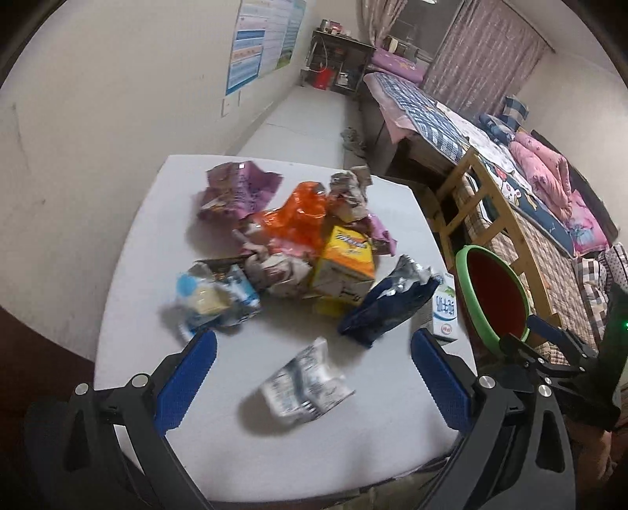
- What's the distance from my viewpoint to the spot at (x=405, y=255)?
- About 10.1 inches.
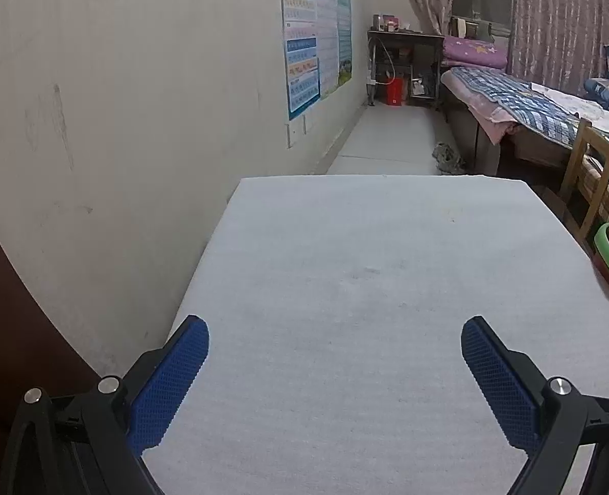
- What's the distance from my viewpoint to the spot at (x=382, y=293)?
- About 12.6 inches.
